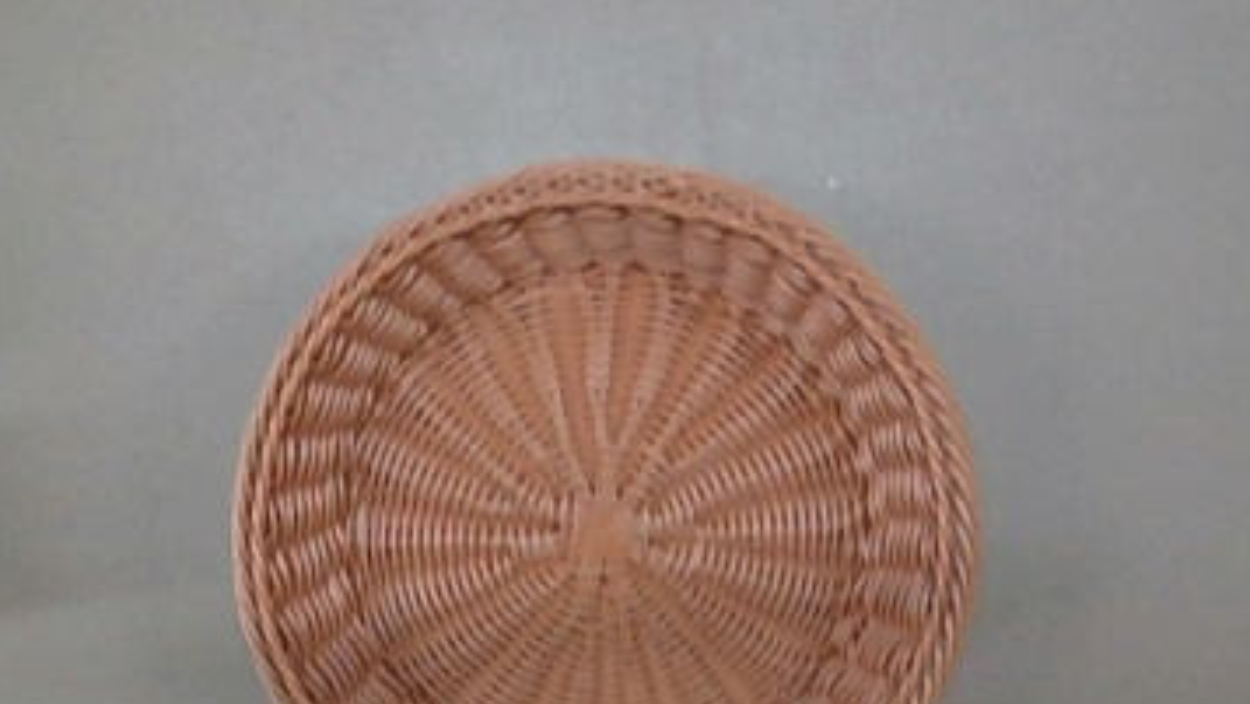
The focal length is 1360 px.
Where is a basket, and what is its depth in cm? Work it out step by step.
Pixel: (607, 527)
Opposite edges: (236, 530), (975, 530)
Apparent size = 975 - 236 = 739 px
Physical size ≈ 28.8 cm
Distance = focal length * physical size / apparent size = 1360 * 28.8 / 739 = 53.0 cm
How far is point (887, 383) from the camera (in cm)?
52.7
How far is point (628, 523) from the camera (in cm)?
56.9
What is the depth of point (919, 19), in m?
0.550
